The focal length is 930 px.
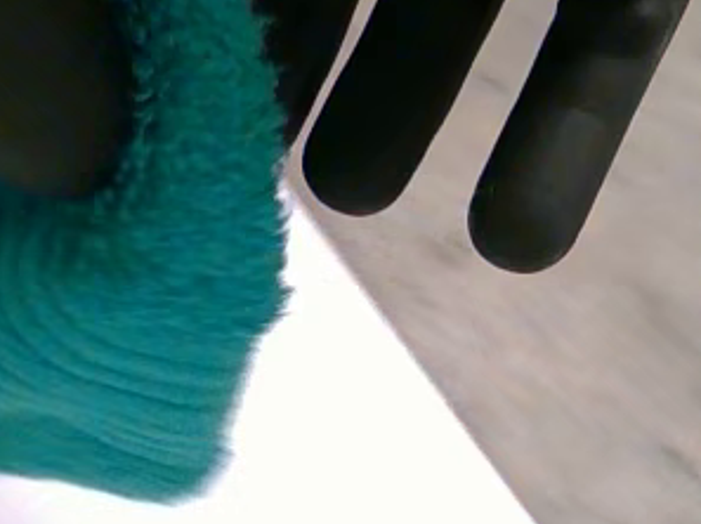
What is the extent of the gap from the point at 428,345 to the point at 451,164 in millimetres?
134

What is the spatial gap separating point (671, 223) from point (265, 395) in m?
0.310

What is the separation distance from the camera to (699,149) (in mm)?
621

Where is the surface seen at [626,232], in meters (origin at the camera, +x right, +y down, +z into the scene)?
(0.181, -0.020, 0.643)

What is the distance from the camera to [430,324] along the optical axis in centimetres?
69.3

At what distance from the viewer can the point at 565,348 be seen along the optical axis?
668 millimetres

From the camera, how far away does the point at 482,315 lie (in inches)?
26.83

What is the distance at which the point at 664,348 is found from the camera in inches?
25.48

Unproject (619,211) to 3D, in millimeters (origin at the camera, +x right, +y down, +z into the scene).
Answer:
(176, -34, 642)

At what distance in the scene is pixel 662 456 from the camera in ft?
2.154

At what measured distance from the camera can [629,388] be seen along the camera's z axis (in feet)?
2.160

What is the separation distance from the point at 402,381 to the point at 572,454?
140mm

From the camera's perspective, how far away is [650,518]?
0.664 meters

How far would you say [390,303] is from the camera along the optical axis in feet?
2.290

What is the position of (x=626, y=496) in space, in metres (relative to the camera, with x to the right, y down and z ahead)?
(0.187, 0.161, 0.667)
